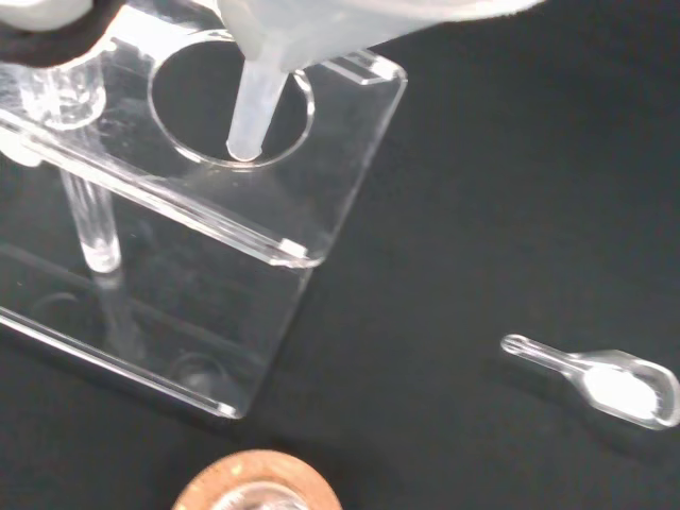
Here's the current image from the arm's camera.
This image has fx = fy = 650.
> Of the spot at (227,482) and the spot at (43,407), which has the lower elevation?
spot at (43,407)
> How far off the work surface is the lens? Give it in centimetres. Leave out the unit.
33.2
